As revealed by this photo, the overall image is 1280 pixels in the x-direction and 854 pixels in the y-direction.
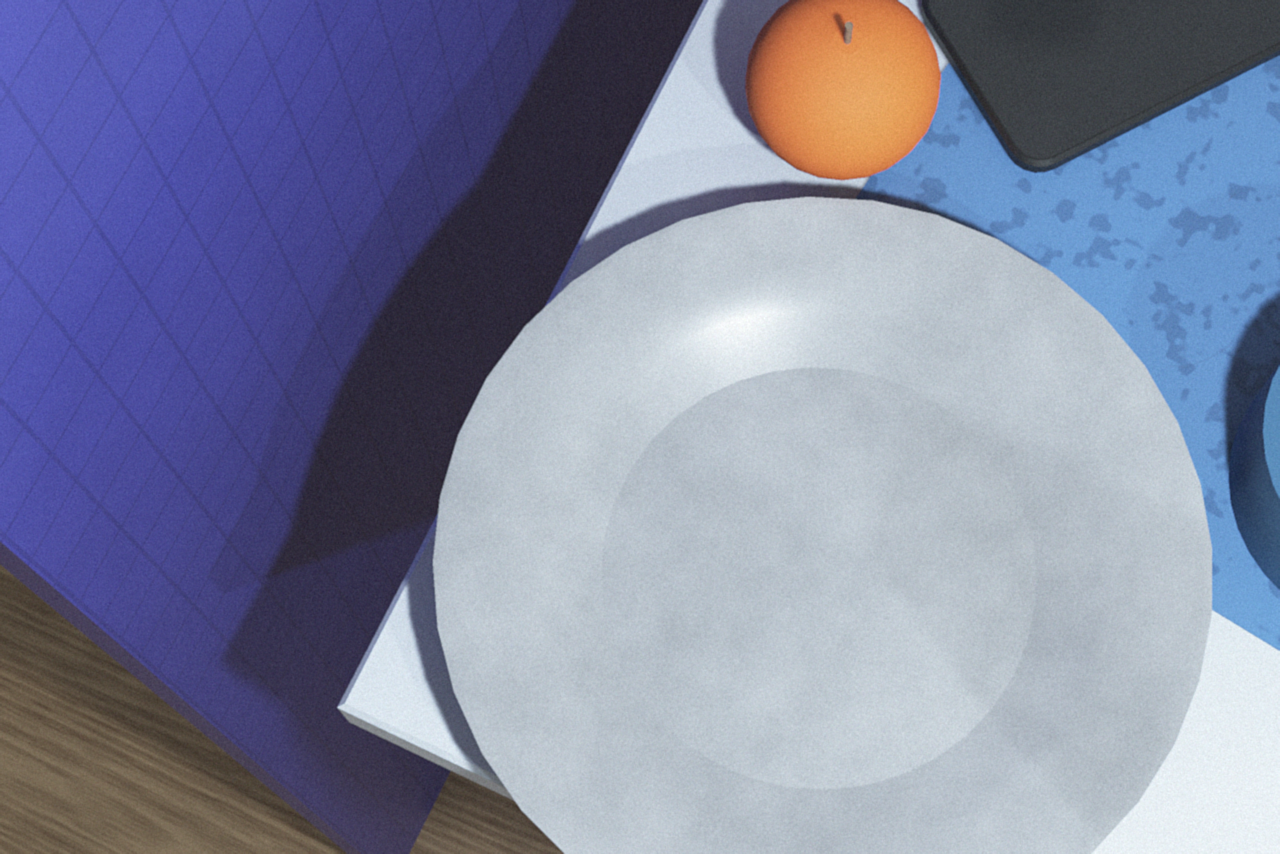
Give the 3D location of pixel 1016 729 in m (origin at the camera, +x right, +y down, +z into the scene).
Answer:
(0.113, 0.091, 0.688)

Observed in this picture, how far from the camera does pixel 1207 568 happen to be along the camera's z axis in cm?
68.4

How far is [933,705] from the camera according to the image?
27.34 inches

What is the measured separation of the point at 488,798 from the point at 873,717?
0.709 metres

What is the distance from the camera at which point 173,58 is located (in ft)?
1.921

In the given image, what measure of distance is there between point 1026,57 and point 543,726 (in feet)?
0.889

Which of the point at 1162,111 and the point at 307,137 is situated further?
the point at 1162,111

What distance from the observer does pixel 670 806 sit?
2.234 feet

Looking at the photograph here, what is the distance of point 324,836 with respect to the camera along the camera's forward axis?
136.7cm

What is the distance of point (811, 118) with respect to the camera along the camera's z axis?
707 millimetres

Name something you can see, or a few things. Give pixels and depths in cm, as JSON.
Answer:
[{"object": "plate", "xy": [822, 548], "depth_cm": 71.0}]

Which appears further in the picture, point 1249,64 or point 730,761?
point 1249,64

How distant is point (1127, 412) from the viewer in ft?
2.307

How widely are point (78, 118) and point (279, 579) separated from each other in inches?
13.63

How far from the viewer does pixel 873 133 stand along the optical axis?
27.90 inches

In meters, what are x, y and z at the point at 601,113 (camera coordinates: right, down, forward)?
(-0.017, -0.142, 1.042)

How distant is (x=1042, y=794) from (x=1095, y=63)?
0.242m
